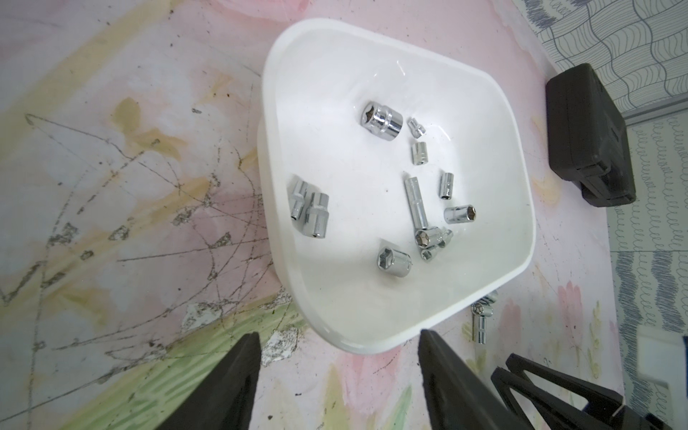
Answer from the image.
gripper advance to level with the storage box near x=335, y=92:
143 millimetres.
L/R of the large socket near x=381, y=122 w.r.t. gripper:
Right.
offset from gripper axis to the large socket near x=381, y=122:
Right by 35 millimetres; up by 58 millimetres.
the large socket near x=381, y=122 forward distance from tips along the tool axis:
153 millimetres.
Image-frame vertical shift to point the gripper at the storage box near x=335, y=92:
Up.
